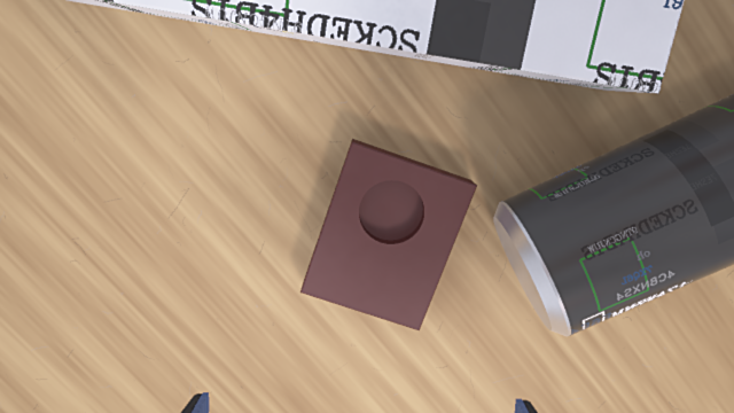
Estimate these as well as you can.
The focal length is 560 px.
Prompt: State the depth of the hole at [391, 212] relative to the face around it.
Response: Around 0.006 m

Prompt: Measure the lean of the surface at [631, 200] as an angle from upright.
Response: Around 51°

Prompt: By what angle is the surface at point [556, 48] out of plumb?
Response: Around 90°

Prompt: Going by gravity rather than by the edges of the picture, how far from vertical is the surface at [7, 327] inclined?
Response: Around 90°

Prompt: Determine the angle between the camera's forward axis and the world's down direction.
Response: Around 13°

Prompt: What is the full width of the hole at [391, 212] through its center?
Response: Around 0.025 m

